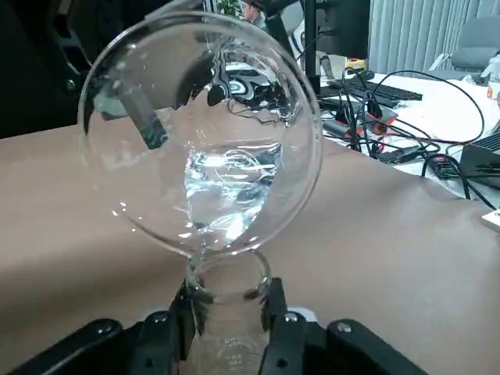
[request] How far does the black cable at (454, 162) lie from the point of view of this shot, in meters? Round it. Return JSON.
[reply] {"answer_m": 0.46}
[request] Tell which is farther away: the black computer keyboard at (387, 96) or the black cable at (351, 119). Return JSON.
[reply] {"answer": "black computer keyboard"}
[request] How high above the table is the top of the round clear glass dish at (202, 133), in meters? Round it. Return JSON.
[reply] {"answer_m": 0.26}
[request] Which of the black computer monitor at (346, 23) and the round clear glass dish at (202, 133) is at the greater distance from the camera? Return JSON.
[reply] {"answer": "black computer monitor"}
